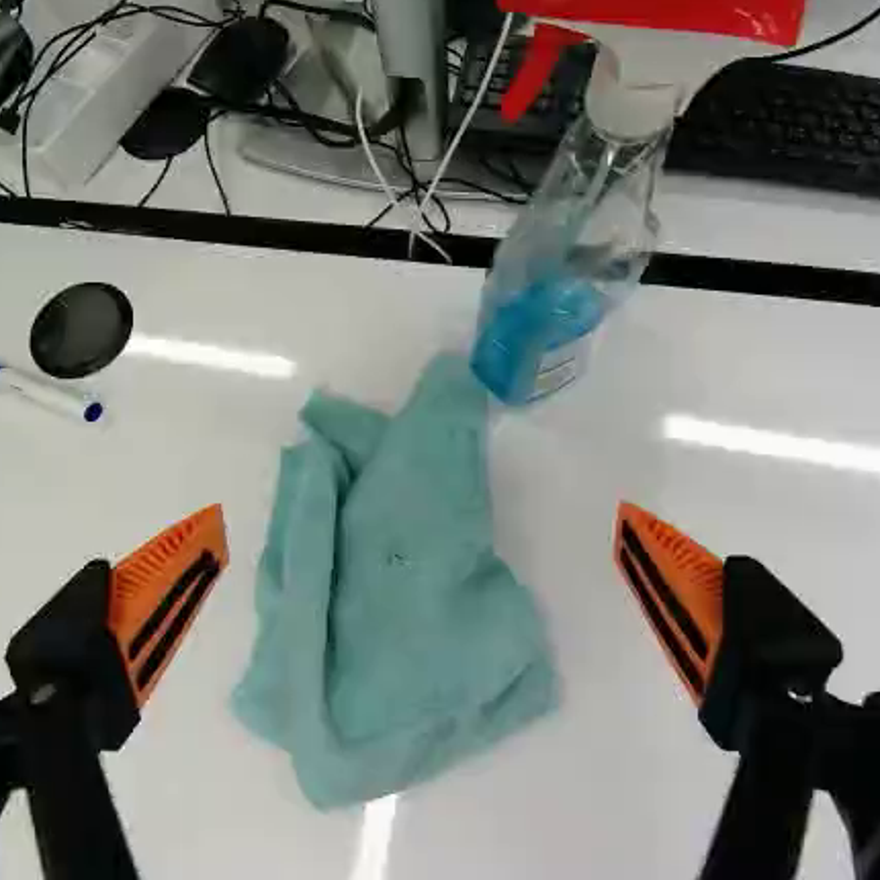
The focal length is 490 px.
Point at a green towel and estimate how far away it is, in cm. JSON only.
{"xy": [402, 655], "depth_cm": 27.5}
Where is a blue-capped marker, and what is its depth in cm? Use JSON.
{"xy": [52, 398], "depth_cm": 38.0}
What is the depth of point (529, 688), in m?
0.293
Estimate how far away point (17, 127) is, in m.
0.419
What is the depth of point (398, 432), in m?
0.325
